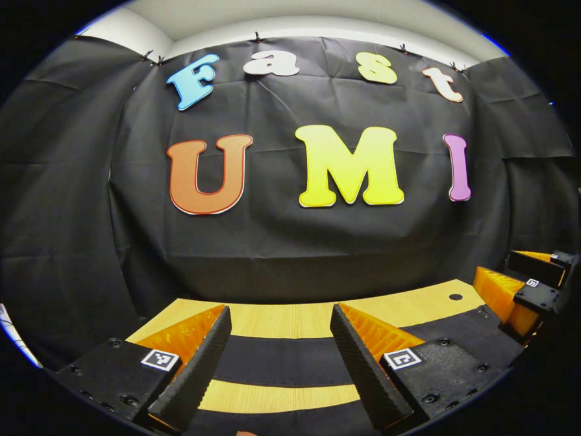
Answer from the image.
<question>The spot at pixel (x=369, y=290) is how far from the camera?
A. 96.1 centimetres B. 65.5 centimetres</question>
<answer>B.</answer>
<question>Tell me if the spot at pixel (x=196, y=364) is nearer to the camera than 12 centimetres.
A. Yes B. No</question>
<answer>A.</answer>
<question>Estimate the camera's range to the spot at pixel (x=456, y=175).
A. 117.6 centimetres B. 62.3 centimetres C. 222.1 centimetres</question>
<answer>B.</answer>
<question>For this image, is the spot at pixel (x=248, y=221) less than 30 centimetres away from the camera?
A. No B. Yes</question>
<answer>A.</answer>
